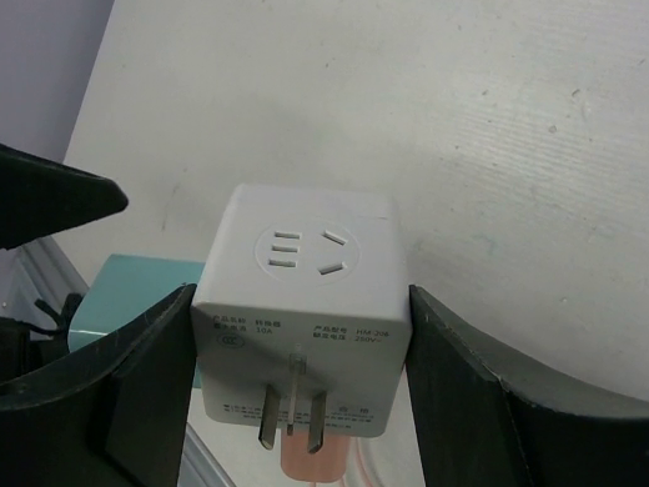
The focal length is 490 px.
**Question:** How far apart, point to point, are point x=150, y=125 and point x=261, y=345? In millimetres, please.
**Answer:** 402 millimeters.

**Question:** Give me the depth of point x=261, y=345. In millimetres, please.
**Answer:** 134 millimeters.

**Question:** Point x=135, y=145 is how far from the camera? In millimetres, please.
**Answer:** 490 millimeters.

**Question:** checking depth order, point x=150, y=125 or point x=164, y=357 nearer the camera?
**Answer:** Point x=164, y=357.

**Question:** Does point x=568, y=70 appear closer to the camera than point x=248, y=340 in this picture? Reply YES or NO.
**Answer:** NO.

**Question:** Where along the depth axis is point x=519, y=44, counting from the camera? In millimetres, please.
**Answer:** 250 millimeters.

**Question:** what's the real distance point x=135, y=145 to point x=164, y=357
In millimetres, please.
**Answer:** 430 millimeters.

